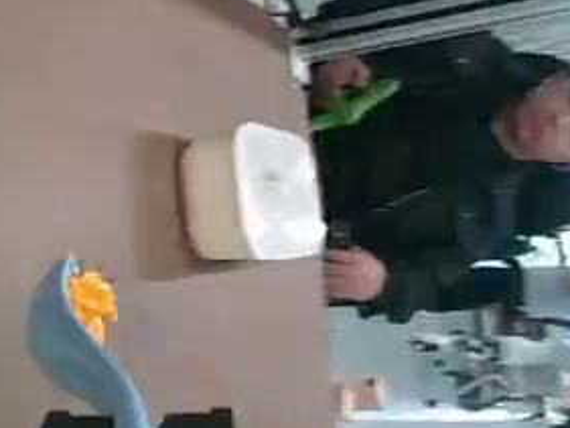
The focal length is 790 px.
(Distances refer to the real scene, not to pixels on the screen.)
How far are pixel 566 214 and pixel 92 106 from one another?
1.257 meters

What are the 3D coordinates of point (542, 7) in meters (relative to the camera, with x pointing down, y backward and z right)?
(-0.253, -0.995, 0.310)

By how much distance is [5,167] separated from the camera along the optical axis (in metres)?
0.457

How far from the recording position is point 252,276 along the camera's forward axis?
0.806m

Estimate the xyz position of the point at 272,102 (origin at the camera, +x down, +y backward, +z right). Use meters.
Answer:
(-0.132, -0.931, -0.017)

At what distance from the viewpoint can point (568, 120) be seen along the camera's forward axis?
1364 mm

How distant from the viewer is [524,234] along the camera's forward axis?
1639mm

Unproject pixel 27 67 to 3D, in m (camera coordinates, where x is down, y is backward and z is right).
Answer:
(-0.094, -0.488, -0.166)

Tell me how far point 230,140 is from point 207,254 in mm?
98

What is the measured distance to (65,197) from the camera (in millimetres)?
512

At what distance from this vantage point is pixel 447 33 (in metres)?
1.033

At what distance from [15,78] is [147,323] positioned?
218 millimetres

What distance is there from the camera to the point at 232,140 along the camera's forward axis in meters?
0.650

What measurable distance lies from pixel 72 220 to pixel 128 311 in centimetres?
9.2

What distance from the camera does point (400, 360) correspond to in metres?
5.193

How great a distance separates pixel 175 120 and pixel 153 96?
0.137ft

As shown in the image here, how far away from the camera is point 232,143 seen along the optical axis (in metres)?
0.649
